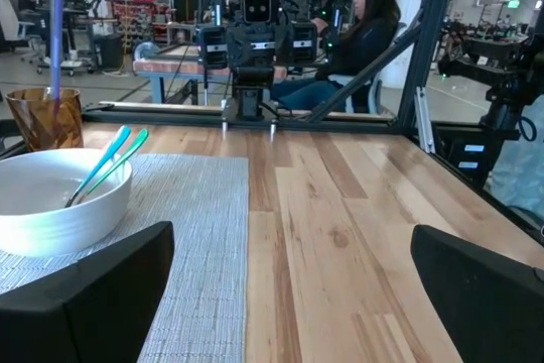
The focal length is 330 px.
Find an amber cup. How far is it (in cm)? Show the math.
Position in the image: (51, 131)
Edge pixels: (16, 121), (80, 115)
Size in pixels = √((80 − 16)² + (121 − 115)²) = 64 px
Physical size ≈ 8.9 cm
Distance from the camera = focal length × physical size / size in pixels = 330 × 8.9 / 64 = 45.9 cm
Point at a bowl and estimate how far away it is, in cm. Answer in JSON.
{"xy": [9, 198], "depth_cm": 36.7}
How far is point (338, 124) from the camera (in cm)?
76.1
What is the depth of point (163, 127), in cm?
70.6
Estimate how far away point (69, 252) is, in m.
0.332
